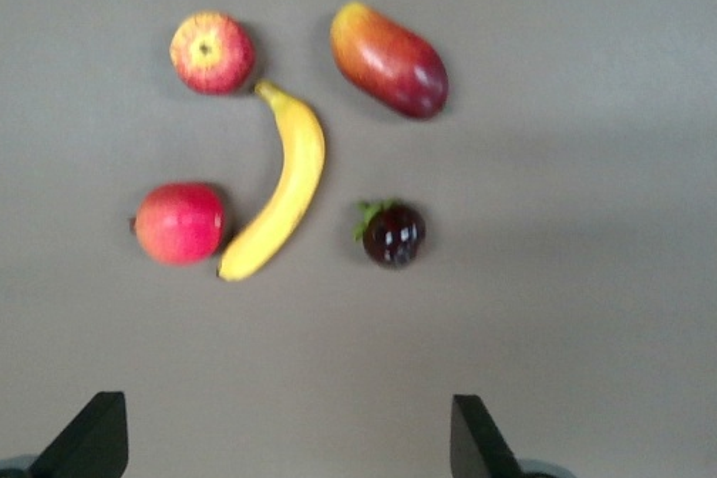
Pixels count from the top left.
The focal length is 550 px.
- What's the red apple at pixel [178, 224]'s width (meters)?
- Around 0.080m across.
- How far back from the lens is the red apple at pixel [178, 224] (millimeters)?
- The red apple at pixel [178, 224] sits about 485mm away.
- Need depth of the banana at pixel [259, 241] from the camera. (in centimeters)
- About 51.4cm.
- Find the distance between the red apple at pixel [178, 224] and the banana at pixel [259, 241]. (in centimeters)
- Close to 7.6cm.
